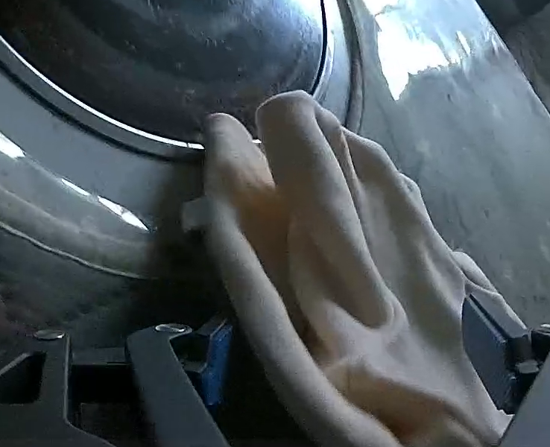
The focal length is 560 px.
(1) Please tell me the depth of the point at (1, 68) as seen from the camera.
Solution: Its depth is about 14.1 centimetres.
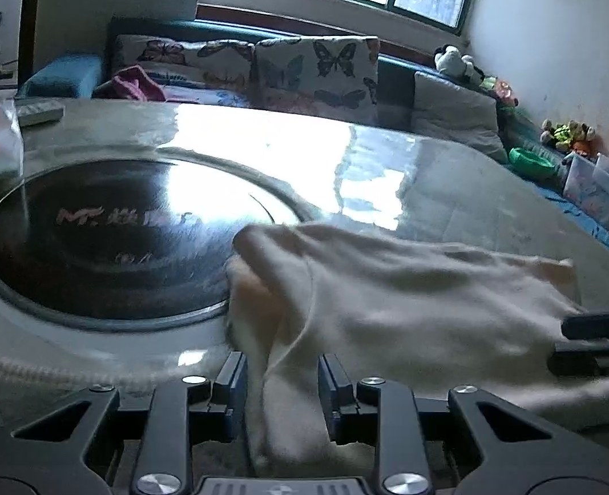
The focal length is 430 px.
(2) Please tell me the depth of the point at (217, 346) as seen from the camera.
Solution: Its depth is about 21.0 centimetres.
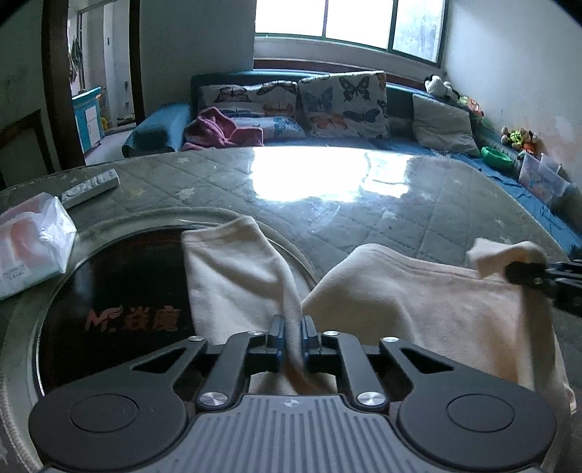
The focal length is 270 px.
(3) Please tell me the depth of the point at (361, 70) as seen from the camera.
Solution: Its depth is about 185.1 centimetres.
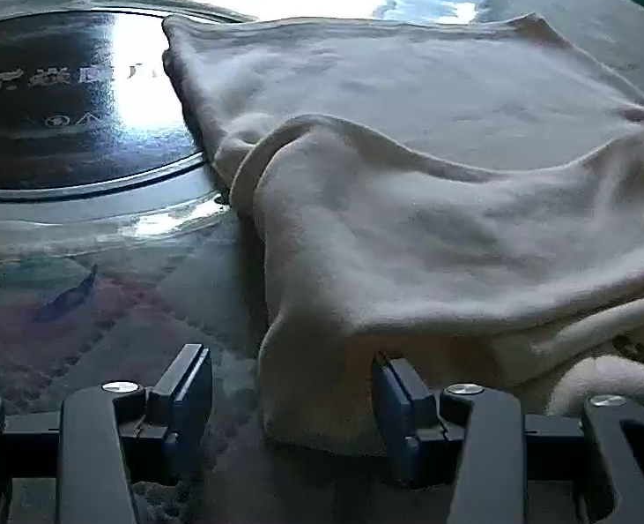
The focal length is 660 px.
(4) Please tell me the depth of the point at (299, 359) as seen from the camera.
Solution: Its depth is about 16.2 centimetres.
